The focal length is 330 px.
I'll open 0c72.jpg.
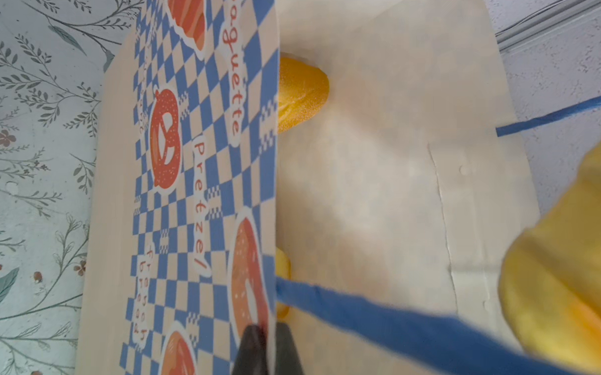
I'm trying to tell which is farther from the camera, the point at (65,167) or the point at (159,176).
Of the point at (65,167) and the point at (159,176), the camera is farther from the point at (65,167).
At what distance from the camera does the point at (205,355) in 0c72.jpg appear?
The camera sees the point at (205,355) in 0c72.jpg at a depth of 0.12 meters.
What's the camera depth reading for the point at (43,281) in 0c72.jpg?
Seen from the camera, the point at (43,281) in 0c72.jpg lies at a depth of 0.27 meters.
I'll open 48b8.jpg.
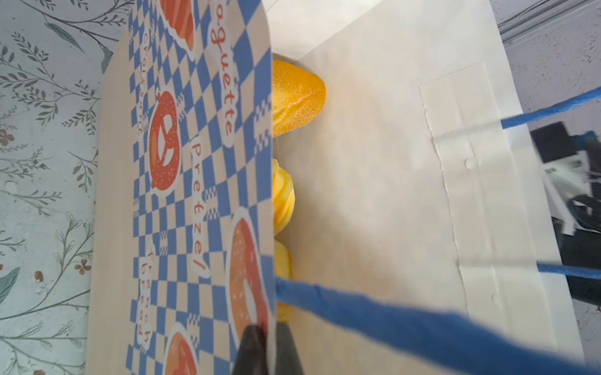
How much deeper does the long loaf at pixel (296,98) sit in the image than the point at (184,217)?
The front-to-back separation from the point at (184,217) back to the long loaf at pixel (296,98) is 0.12 meters.
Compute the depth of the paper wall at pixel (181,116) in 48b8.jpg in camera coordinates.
From where the picture was taken, the paper wall at pixel (181,116) in 48b8.jpg is about 0.14 meters away.
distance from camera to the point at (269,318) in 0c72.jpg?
The distance between the camera and the point at (269,318) in 0c72.jpg comes out to 0.09 meters.
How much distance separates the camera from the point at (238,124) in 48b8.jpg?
From the lens, the point at (238,124) in 48b8.jpg is about 0.10 meters away.
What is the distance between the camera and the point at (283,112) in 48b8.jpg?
The point at (283,112) in 48b8.jpg appears at a camera distance of 0.26 meters.
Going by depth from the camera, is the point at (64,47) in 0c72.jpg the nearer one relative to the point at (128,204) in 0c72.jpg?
no
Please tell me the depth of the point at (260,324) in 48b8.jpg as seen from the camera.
The point at (260,324) in 48b8.jpg appears at a camera distance of 0.09 meters.
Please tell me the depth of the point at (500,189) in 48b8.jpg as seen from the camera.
The range from the camera to the point at (500,189) in 48b8.jpg is 0.22 meters.
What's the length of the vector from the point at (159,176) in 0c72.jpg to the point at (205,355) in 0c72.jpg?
Between the point at (159,176) in 0c72.jpg and the point at (205,355) in 0c72.jpg, the distance is 0.08 meters.
